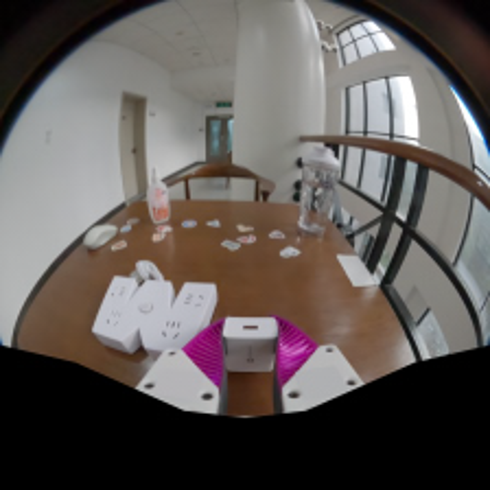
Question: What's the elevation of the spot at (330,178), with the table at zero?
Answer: about 147mm

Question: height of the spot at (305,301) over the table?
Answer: about 0mm

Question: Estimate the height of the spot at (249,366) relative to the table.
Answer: about 31mm

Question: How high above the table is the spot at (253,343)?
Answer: about 73mm

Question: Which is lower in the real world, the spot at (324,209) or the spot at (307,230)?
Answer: the spot at (307,230)

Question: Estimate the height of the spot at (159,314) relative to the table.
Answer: about 33mm

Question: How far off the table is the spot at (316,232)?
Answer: about 16mm

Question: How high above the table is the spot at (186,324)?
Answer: about 34mm

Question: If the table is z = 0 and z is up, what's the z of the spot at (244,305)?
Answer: about 0mm

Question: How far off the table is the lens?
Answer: about 204mm

